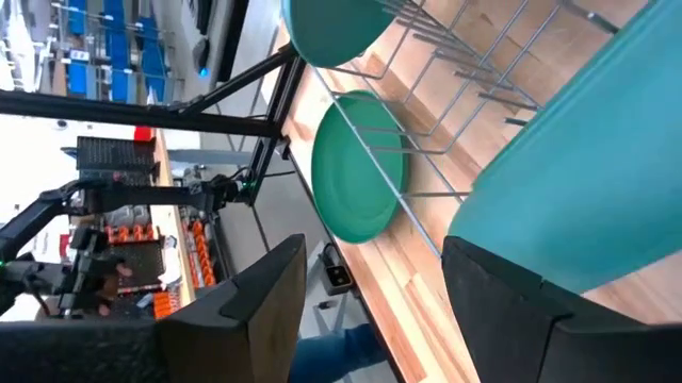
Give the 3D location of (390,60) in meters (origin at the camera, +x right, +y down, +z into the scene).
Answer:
(0.068, -0.204, 0.524)

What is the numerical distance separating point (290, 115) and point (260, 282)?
819 millimetres

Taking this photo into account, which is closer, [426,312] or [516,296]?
[516,296]

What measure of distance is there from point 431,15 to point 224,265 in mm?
3767

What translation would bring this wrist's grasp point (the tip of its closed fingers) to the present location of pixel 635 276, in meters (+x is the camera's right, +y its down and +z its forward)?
(0.242, 0.053, 0.188)

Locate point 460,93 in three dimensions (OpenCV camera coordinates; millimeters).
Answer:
(146, -128, 436)

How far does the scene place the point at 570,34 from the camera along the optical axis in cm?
33.4

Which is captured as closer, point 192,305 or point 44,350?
point 44,350

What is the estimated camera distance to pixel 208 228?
13.782ft

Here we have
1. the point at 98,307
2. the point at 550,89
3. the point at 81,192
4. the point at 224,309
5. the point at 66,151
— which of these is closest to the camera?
the point at 224,309

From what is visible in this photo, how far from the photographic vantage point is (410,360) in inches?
20.77

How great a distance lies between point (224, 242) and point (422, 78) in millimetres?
3950

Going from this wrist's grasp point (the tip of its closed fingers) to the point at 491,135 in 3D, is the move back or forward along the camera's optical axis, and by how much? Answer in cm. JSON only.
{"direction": "forward", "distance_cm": 29.8}

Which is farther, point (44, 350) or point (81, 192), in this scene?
point (81, 192)

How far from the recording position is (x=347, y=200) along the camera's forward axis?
25.33 inches

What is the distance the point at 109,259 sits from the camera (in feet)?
2.142

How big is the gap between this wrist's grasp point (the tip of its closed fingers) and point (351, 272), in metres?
0.556

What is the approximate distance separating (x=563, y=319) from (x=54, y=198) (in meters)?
0.957

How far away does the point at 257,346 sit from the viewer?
6.2 cm

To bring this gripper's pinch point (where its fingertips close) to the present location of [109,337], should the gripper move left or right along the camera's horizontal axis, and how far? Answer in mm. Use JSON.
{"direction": "left", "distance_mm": 35}

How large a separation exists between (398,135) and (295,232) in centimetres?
218.6

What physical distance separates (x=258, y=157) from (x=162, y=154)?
1608mm

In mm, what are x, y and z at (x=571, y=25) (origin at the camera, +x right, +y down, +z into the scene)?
(220, -165, 333)

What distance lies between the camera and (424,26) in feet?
1.577

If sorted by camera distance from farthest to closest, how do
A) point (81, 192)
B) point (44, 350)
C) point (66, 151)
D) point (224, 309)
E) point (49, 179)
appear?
1. point (49, 179)
2. point (66, 151)
3. point (81, 192)
4. point (224, 309)
5. point (44, 350)

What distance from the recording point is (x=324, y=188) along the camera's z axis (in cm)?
67.2

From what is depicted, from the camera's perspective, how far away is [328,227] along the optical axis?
0.644 m
